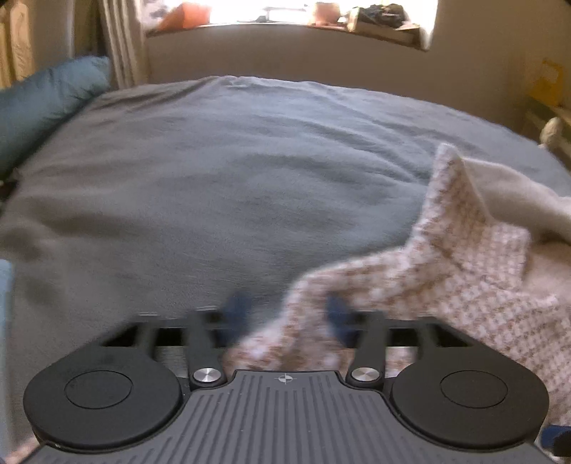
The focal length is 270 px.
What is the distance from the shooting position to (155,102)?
1.412 ft

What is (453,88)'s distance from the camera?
40.87 inches

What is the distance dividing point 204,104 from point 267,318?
0.401 meters

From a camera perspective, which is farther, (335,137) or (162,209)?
(335,137)

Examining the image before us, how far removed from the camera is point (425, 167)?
0.302 m

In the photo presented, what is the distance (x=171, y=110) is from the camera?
396 mm

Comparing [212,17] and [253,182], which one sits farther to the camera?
[212,17]

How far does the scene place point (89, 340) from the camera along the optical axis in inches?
5.18

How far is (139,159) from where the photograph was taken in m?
0.280

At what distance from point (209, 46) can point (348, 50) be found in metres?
0.656

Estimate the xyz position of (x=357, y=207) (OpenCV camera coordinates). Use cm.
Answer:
(6.4, -2.5, 23.7)

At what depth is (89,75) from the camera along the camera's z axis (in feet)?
1.576

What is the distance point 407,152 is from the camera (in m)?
0.329

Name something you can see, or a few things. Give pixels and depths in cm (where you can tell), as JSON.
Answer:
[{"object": "windowsill", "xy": [285, 21]}, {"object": "fuzzy beige-and-white houndstooth garment", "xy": [446, 278], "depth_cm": 15.9}, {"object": "grey bedspread", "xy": [214, 185], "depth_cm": 24.7}, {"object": "teal pillow", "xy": [43, 107]}]

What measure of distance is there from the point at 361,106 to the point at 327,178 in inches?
11.05

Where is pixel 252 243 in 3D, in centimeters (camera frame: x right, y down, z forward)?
(-2.6, 0.6, 20.0)

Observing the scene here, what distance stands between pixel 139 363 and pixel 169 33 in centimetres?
145.0

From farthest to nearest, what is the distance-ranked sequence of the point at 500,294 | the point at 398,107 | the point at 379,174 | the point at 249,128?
the point at 398,107
the point at 249,128
the point at 379,174
the point at 500,294
